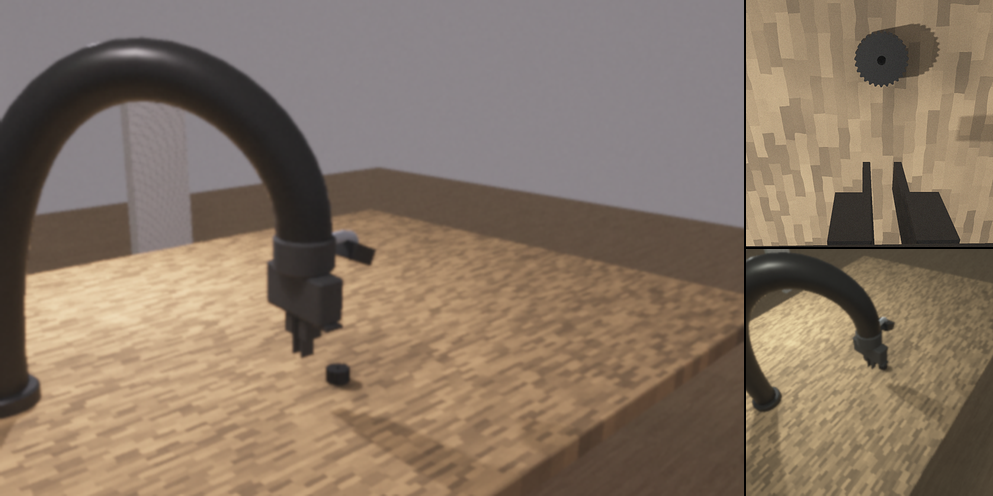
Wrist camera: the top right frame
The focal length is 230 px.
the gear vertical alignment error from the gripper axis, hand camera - 51 mm up.
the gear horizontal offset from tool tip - 3 mm right.
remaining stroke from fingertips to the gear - 34 mm.
